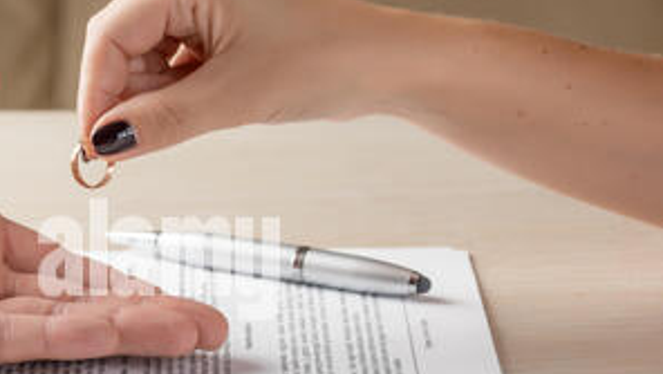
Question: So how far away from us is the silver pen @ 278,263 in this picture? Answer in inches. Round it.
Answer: Close to 33 in.

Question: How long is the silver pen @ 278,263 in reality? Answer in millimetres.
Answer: 130 mm end to end.

